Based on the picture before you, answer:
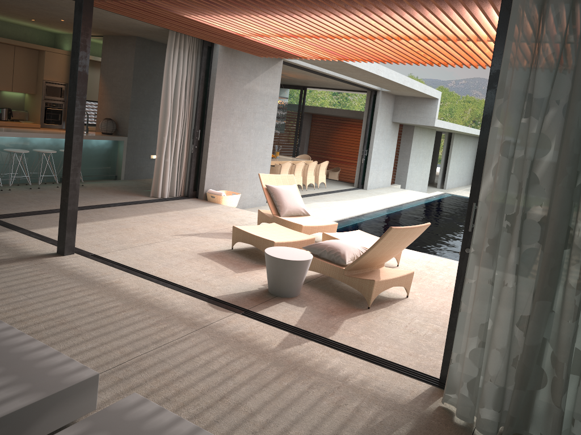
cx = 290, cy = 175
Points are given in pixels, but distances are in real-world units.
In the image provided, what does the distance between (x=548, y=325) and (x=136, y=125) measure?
9.18 meters

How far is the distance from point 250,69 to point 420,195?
30.0 ft

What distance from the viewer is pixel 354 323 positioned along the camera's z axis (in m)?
4.35

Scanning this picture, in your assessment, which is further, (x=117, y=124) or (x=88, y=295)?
(x=117, y=124)

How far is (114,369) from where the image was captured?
10.2 ft

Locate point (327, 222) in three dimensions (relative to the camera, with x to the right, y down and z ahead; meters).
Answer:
(0.53, 0.68, 7.24)

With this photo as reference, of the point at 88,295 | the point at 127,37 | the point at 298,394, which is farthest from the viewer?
the point at 127,37

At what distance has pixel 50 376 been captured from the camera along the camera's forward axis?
8.19 ft

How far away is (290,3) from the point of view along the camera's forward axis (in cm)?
490

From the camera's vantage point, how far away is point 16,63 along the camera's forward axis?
1041cm

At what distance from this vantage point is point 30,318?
3648 millimetres

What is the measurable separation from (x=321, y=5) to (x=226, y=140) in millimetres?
5238

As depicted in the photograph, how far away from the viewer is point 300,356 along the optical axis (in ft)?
11.7

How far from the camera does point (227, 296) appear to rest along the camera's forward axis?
4616mm

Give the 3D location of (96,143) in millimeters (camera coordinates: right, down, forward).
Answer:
(-3834, -632, 9922)

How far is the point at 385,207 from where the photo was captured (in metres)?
13.2

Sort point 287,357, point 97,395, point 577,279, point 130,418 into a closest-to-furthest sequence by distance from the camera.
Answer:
point 130,418 < point 577,279 < point 97,395 < point 287,357

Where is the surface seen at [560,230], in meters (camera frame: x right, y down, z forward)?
(1.44, 0.30, 2.68)

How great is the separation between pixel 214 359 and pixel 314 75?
11.3 m

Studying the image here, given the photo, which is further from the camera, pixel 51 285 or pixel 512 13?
pixel 51 285

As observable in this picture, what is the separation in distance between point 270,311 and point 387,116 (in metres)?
13.5

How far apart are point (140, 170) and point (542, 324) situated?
9.32 metres

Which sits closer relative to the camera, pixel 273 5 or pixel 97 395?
pixel 97 395
